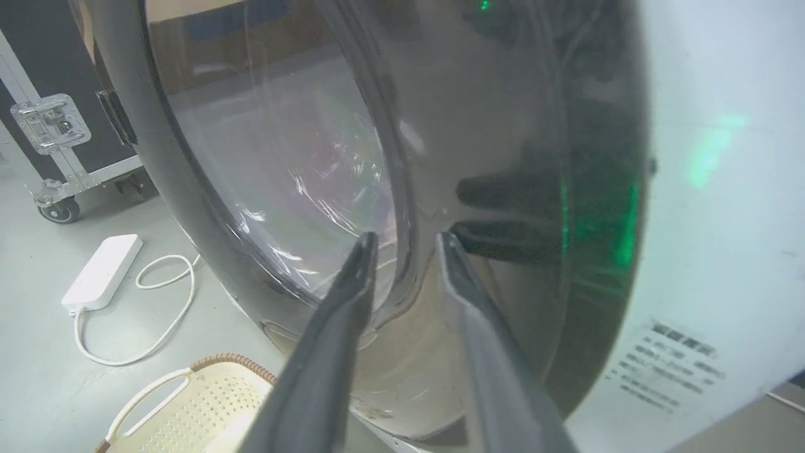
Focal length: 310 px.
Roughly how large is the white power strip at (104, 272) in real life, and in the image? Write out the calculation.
Real size ≈ 24.1 cm
Edges: (78, 310), (132, 234)
Size in pixels = √((132 - 78)² + (310 - 234)²) = 93 px
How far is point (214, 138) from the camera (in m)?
0.34
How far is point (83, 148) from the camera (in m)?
0.79
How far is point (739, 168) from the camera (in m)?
0.08
